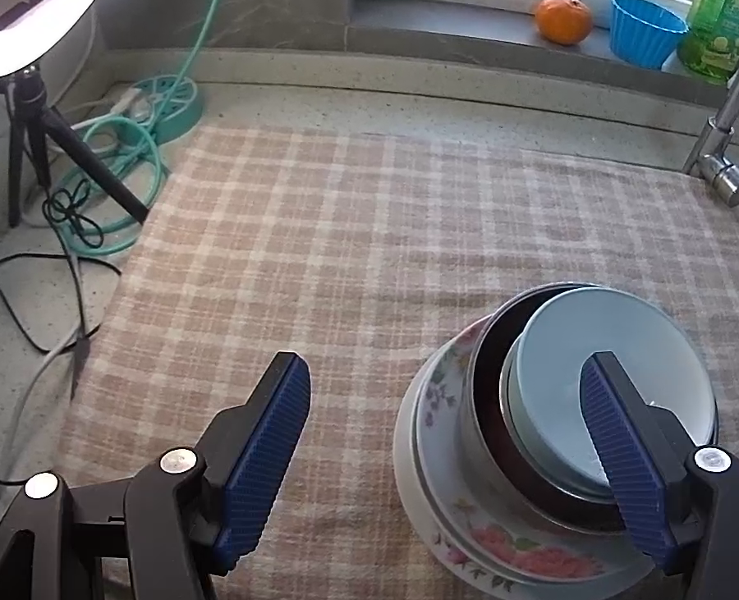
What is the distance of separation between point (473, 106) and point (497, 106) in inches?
1.30

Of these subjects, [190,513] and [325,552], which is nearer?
[190,513]

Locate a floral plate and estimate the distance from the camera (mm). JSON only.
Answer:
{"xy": [520, 560], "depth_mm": 231}

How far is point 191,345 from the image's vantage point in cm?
36.3

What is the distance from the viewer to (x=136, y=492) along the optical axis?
76 millimetres

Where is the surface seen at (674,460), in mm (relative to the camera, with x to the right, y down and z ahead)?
(52, 31, 75)

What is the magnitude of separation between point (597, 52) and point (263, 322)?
0.54 meters

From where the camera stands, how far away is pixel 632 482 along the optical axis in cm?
8.1

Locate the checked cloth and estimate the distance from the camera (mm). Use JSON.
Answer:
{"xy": [372, 257], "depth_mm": 413}

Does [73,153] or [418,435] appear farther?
[73,153]

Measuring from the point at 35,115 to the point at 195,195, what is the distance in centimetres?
17.3

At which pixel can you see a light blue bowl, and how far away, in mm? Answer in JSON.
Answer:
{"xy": [567, 377], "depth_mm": 220}

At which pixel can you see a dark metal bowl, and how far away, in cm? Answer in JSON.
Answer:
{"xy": [495, 422], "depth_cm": 22.6}

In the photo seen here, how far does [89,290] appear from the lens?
1.377ft

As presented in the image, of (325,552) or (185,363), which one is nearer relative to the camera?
(325,552)

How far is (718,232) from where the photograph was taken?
0.44m

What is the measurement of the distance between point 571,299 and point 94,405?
324mm

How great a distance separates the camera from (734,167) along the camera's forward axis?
1.450 feet

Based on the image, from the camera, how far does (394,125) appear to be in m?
0.57

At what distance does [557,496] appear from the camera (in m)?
0.20

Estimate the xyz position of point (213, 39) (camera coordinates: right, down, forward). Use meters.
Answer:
(-0.218, -0.332, 0.582)
